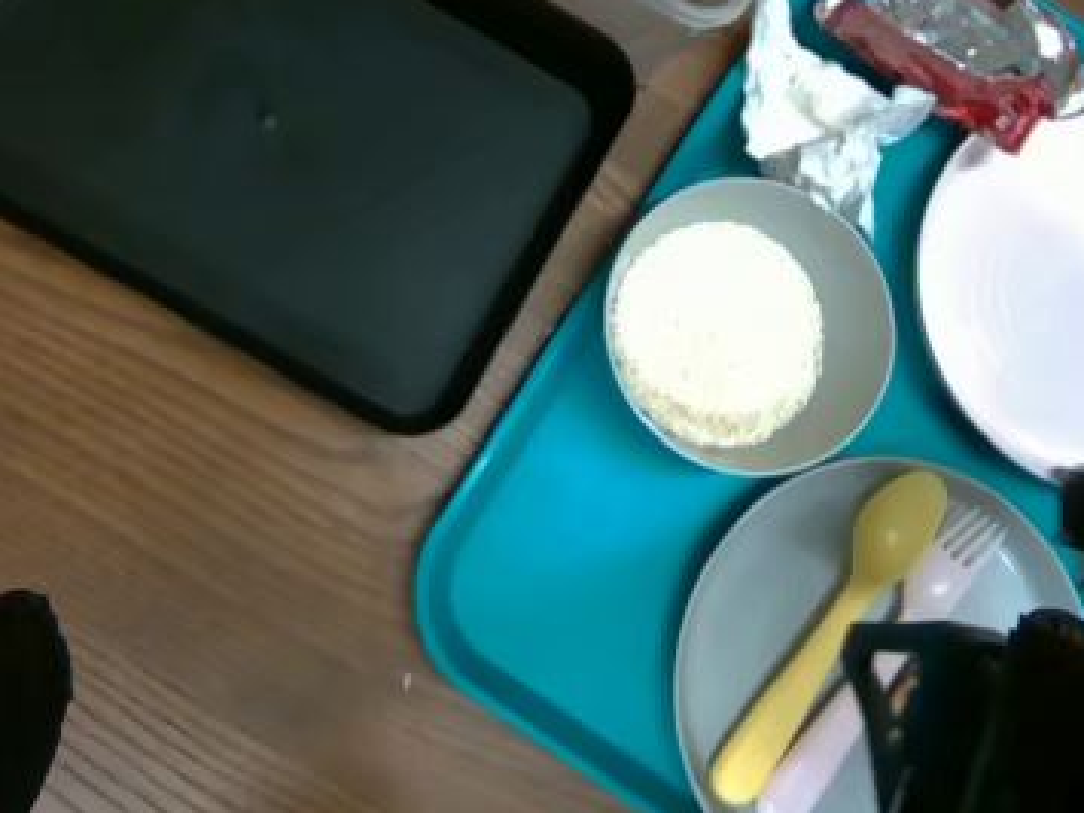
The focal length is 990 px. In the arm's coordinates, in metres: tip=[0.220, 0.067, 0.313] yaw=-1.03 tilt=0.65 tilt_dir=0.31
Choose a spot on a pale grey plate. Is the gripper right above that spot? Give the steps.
Pale grey plate: at (781, 558)
Spot straight below the gripper: (402, 509)
Gap right in the image ≈ 0.161 m
Gap up in the image ≈ -0.020 m
Image right, in the arm's axes = (cos(yaw), sin(yaw)) = (cos(-1.03), sin(-1.03)) = (0.515, -0.857)
Image up, in the arm's axes = (-sin(yaw), cos(yaw)) = (0.857, 0.515)
Move = gap right × image right + gap up × image up = 0.161 × (0.515, -0.857) + (-0.020) × (0.857, 0.515) = (0.066, -0.148) m
Goal = tip + move = (0.220, 0.067) + (0.066, -0.148) = (0.286, -0.081) m
Distance to move = √(0.066² + (-0.148)²) = 0.162 m
Lined up (within 0.02 m)? 0.162 ≥ 0.02, so no
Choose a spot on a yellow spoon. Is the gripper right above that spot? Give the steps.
Yellow spoon: at (902, 513)
Spot straight below the gripper: (402, 509)
Gap right in the image ≈ 0.210 m
Gap up in the image ≈ 0.000 m
Image right, in the arm's axes = (cos(yaw), sin(yaw)) = (cos(-1.03), sin(-1.03)) = (0.515, -0.857)
Image up, in the arm's axes = (-sin(yaw), cos(yaw)) = (0.857, 0.515)
Move = gap right × image right + gap up × image up = 0.210 × (0.515, -0.857) + 0.000 × (0.857, 0.515) = (0.108, -0.180) m
Goal = tip + move = (0.220, 0.067) + (0.108, -0.180) = (0.328, -0.113) m
Distance to move = √(0.108² + (-0.180)²) = 0.210 m
Lined up (within 0.02 m)? 0.210 ≥ 0.02, so no
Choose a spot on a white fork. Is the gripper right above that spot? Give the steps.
White fork: at (969, 537)
Spot straight below the gripper: (402, 509)
Gap right in the image ≈ 0.246 m
Gap up in the image ≈ -0.011 m
Image right, in the arm's axes = (cos(yaw), sin(yaw)) = (cos(-1.03), sin(-1.03)) = (0.515, -0.857)
Image up, in the arm's axes = (-sin(yaw), cos(yaw)) = (0.857, 0.515)
Move = gap right × image right + gap up × image up = 0.246 × (0.515, -0.857) + (-0.011) × (0.857, 0.515) = (0.117, -0.216) m
Goal = tip + move = (0.220, 0.067) + (0.117, -0.216) = (0.337, -0.149) m
Distance to move = √(0.117² + (-0.216)²) = 0.246 m
Lined up (within 0.02 m)? 0.246 ≥ 0.02, so no
